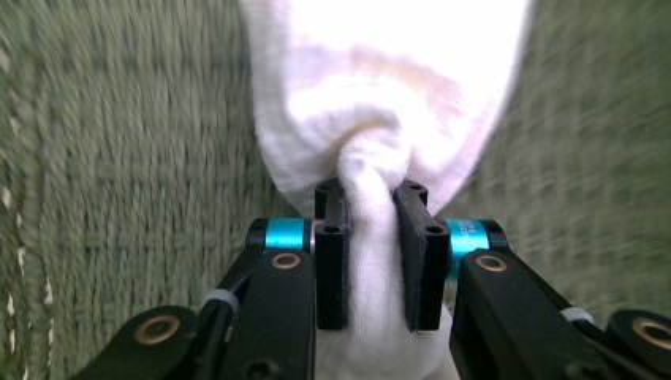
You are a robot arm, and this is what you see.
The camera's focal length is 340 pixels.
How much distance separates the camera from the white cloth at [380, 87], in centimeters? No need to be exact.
10
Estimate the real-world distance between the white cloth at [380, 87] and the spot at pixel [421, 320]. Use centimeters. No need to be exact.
6
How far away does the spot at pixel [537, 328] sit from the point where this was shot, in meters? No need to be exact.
0.05
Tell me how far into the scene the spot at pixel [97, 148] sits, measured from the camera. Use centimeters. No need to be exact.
12
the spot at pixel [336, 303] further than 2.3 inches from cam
Yes.
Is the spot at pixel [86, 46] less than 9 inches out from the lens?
Yes.
